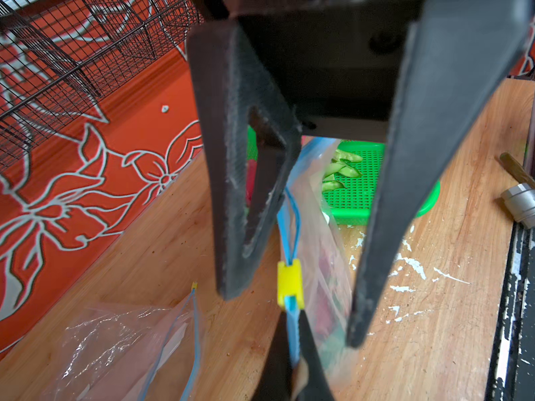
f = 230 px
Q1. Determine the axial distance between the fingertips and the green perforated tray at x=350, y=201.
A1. About 33.9 cm.

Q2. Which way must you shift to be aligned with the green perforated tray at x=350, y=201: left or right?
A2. Right.

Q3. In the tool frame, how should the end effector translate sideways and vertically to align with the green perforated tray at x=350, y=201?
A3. Right by 12.1 cm, down by 13.1 cm.

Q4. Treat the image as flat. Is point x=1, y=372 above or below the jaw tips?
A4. Below.

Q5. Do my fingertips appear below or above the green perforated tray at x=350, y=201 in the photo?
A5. Below.

